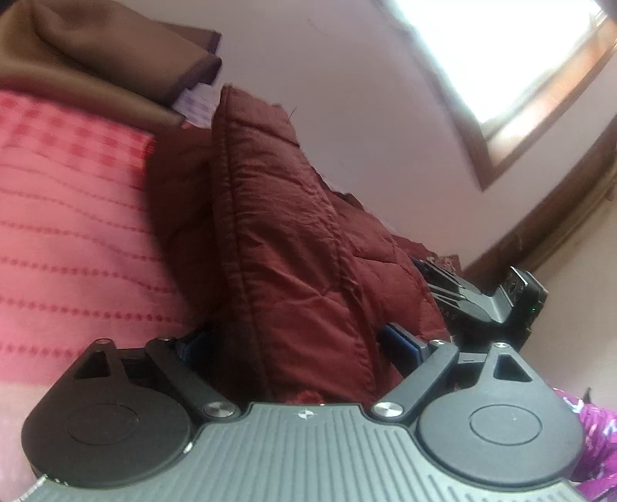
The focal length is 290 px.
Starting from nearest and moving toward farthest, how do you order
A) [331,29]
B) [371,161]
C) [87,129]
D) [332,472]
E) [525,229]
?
[332,472], [87,129], [331,29], [371,161], [525,229]

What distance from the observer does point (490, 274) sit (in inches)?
48.19

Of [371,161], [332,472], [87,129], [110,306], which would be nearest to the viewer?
[332,472]

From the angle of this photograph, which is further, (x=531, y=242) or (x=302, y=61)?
(x=531, y=242)

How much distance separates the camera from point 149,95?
8.03 inches

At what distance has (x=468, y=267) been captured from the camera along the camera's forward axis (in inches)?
43.46

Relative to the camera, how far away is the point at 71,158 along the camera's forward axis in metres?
0.125

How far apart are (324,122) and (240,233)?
0.477 metres

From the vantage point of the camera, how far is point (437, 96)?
524 mm

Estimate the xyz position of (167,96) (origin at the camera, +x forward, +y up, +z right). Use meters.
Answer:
(0.214, 0.154, -0.130)

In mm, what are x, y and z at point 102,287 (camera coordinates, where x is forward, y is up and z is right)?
(105, -12, -91)

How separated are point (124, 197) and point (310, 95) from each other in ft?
1.406

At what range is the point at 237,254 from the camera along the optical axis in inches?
4.55

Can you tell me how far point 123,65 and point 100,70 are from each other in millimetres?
26

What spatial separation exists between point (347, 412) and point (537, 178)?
1248 mm

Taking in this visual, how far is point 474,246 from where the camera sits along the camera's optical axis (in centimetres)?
100.0

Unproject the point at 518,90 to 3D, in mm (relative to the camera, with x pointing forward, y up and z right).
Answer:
(576, 521, 653)

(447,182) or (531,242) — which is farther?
(531,242)

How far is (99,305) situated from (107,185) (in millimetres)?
84

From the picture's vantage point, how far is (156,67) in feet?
0.652

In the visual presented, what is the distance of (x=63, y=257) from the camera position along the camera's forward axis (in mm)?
95
